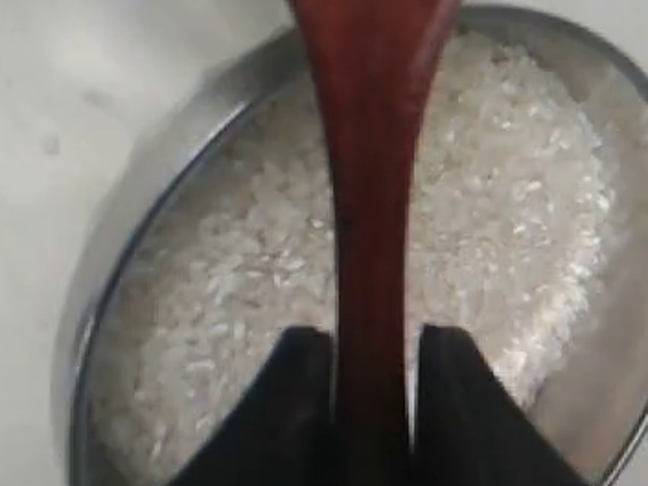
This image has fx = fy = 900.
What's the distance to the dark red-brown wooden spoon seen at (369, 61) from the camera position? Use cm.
about 9.0 centimeters
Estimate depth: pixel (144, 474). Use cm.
about 18.4 centimeters
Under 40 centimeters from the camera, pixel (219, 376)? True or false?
true
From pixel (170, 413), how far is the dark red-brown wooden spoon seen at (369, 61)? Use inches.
about 4.3 inches
